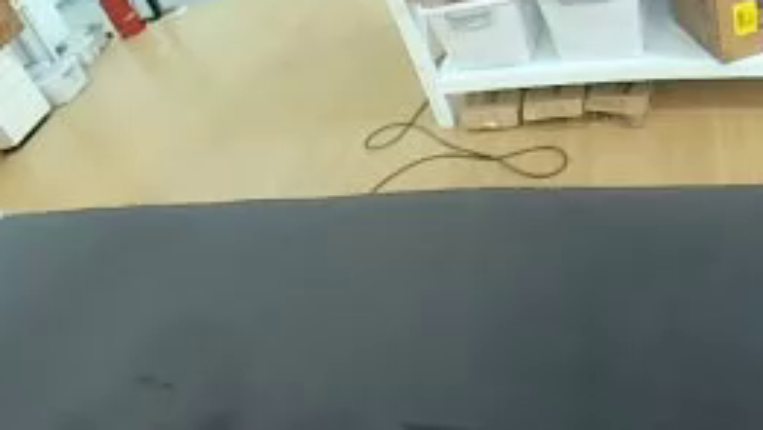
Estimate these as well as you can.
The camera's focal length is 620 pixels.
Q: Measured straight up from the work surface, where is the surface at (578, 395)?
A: 0.0 inches.
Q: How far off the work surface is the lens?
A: 10.9 inches.
